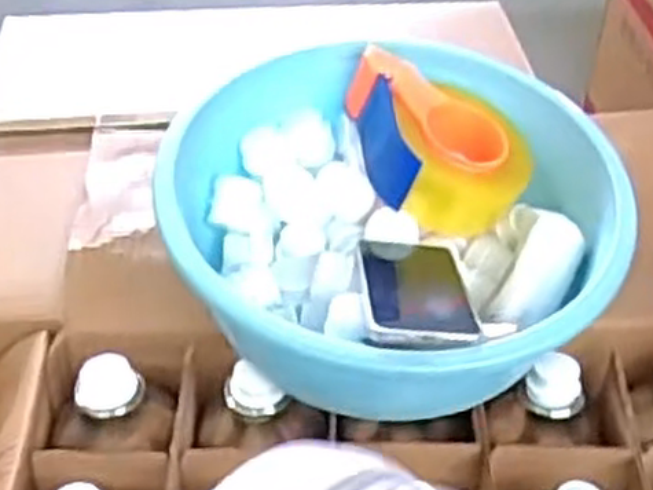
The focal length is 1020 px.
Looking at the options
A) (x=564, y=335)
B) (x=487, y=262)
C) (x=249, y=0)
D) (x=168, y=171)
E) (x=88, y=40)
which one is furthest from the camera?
(x=249, y=0)

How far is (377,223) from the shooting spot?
814 millimetres

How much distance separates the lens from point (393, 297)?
794mm

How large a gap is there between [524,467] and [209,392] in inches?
9.99

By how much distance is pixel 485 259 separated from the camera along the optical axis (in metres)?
0.825

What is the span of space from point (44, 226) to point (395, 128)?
317mm

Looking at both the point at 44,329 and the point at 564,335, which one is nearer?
the point at 564,335

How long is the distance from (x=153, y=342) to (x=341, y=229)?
0.571ft

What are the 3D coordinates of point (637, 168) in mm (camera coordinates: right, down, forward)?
(290, -71, 938)

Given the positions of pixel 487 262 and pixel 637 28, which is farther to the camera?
pixel 637 28

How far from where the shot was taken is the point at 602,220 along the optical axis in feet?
2.498

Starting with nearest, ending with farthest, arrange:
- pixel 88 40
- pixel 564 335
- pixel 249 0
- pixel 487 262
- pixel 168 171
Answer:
pixel 564 335 < pixel 168 171 < pixel 487 262 < pixel 88 40 < pixel 249 0

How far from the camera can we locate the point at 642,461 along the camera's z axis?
76.2cm

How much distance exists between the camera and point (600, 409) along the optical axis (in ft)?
2.835

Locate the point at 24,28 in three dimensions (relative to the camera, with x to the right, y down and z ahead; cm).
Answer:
(-32.6, -23.4, 111.3)

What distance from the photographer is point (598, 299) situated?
68.5 centimetres

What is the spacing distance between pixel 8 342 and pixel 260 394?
215mm

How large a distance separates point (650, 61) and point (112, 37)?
0.618 meters

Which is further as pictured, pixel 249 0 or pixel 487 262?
pixel 249 0

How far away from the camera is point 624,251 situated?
735mm

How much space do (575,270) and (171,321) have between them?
1.048 feet

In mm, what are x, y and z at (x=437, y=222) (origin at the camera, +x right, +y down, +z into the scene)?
(90, -18, 823)

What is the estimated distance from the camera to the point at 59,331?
820 mm
